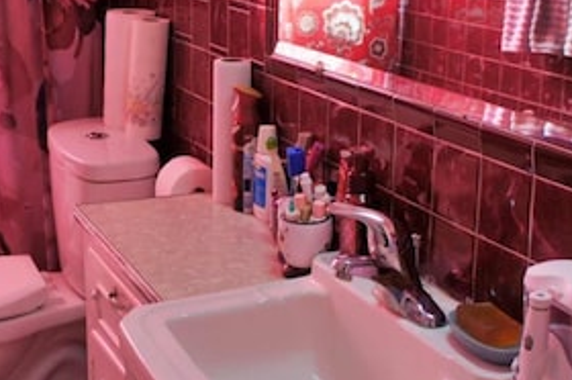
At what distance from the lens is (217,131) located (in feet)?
7.74

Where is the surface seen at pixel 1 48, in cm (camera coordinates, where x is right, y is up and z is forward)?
(-80, 40, 299)

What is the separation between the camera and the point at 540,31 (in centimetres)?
158

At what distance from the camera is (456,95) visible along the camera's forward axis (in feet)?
5.77

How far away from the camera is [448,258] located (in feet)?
5.88

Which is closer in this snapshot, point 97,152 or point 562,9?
point 562,9

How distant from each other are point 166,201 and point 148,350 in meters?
0.86

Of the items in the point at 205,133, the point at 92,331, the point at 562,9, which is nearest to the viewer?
the point at 562,9

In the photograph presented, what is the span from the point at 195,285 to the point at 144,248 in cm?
21

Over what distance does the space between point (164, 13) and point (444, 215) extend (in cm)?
134

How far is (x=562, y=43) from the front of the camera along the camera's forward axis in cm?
155

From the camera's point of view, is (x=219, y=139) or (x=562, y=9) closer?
(x=562, y=9)

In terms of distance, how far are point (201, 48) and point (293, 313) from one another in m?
1.04

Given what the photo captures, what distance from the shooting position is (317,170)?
6.92 ft

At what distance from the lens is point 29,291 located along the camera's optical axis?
2.72 meters

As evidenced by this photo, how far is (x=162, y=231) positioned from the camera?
85.8 inches

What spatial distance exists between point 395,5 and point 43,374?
148 centimetres

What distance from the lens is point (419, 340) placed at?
1610mm

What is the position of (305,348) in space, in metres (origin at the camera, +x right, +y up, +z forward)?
(0.03, -0.26, 1.85)

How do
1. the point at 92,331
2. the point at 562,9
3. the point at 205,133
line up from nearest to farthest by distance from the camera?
the point at 562,9
the point at 92,331
the point at 205,133

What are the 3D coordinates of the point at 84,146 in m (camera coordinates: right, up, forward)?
(-0.52, 0.11, 2.81)

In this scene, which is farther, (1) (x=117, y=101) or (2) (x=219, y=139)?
(1) (x=117, y=101)

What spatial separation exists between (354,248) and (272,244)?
0.27m
